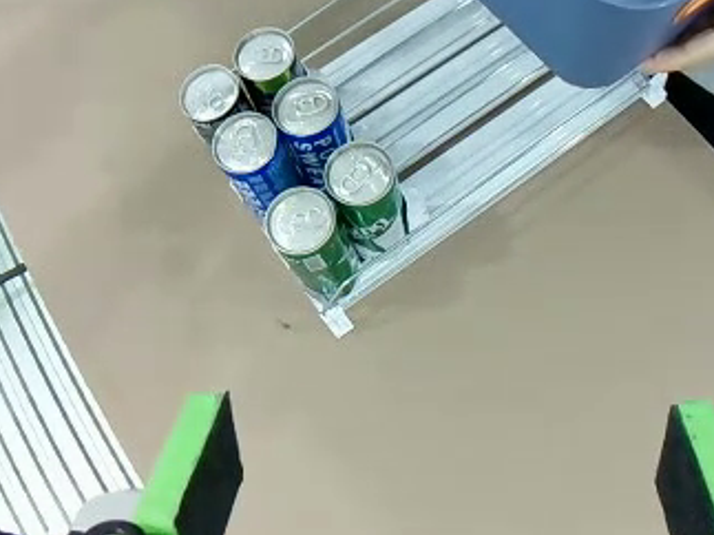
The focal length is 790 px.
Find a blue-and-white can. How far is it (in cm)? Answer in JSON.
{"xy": [308, 113], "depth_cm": 59.4}
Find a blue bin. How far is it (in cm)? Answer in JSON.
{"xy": [593, 7], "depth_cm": 40.0}
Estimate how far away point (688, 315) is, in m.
0.657
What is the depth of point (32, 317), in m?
0.828
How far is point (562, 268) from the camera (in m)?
0.679
